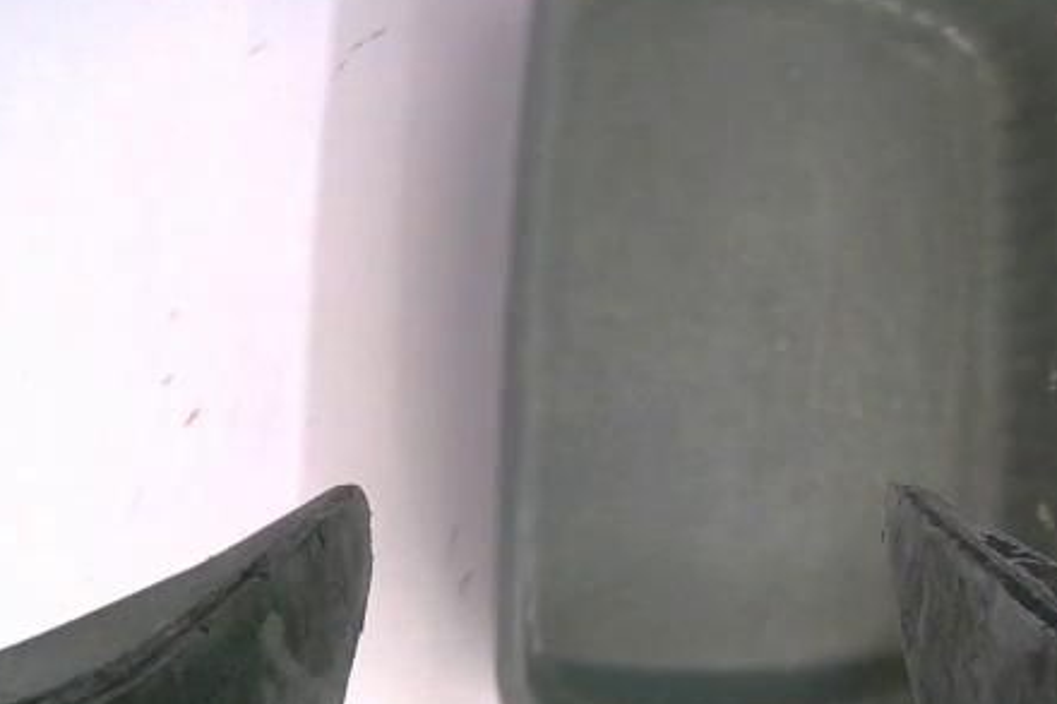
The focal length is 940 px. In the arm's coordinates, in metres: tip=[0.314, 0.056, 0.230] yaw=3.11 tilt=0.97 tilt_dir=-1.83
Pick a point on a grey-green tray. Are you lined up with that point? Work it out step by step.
Grey-green tray: pixel (815, 275)
Where the gripper would land if lowered vertically: (451, 473)
Gap right in the image ≈ 0.156 m
Gap up in the image ≈ 0.084 m
Image right, in the arm's axes = (cos(yaw), sin(yaw)) = (cos(3.11), sin(3.11)) = (-1.000, 0.032)
Image up, in the arm's axes = (-sin(yaw), cos(yaw)) = (-0.032, -1.000)
Move = gap right × image right + gap up × image up = 0.156 × (-1.000, 0.032) + 0.084 × (-0.032, -1.000) = (-0.159, -0.079) m
New position = tip + move = (0.314, 0.056) + (-0.159, -0.079) = (0.155, -0.023) m
Length of the move = √((-0.159)² + (-0.079)²) = 0.178 m
Lined up (within 0.02 m)? 0.178 ≥ 0.02, so no
